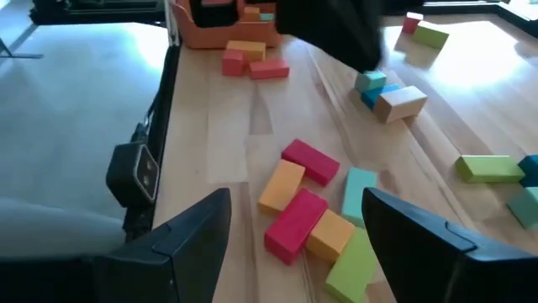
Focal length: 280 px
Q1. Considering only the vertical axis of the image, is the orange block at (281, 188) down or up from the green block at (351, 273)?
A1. Up

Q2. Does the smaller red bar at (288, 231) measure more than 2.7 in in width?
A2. No

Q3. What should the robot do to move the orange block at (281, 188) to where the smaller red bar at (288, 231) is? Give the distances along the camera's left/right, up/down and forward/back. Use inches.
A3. Right: 0.2 in / down: 1.2 in / back: 1.7 in

